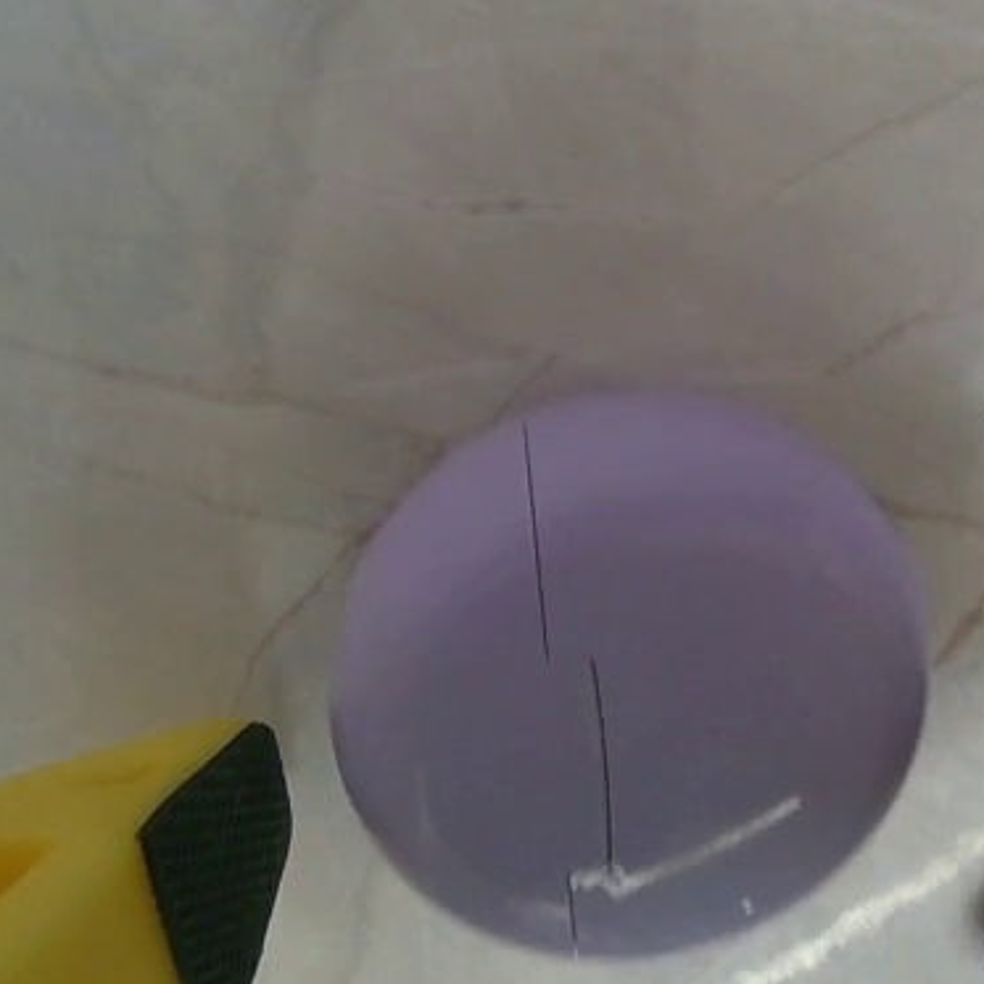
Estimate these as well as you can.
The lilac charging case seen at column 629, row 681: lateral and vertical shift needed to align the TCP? Jog 0.2 cm to the left and 2.0 cm up.
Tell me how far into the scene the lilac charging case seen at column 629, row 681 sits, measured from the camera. 7.5 cm or so.
